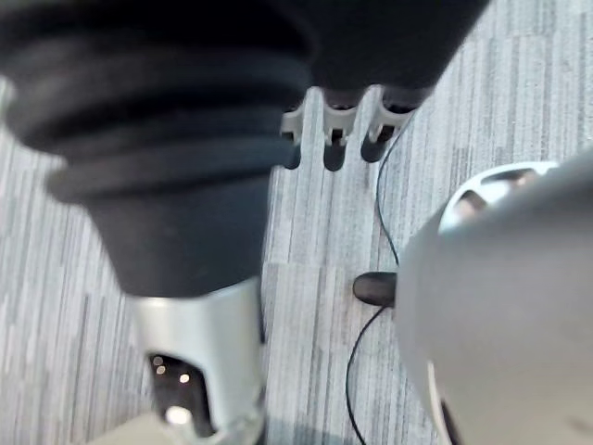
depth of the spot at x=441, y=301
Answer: roughly 0.152 metres
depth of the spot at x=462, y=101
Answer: roughly 0.549 metres
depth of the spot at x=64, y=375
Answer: roughly 0.846 metres
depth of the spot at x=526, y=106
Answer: roughly 0.510 metres
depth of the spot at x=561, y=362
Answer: roughly 0.086 metres
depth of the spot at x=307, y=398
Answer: roughly 0.590 metres
